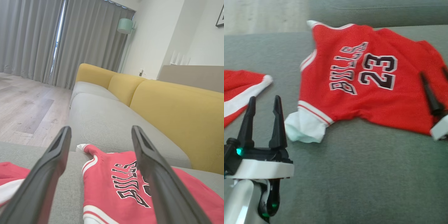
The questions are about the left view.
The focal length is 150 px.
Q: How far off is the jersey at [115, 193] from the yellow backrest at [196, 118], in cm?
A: 71.9 cm.
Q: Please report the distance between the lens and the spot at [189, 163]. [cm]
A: 73.7 cm.
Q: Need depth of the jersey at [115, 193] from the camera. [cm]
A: 27.8 cm.
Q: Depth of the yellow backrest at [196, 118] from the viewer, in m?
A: 0.834 m.
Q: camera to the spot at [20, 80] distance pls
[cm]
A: 285.7 cm.
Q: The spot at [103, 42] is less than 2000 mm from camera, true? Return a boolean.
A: False
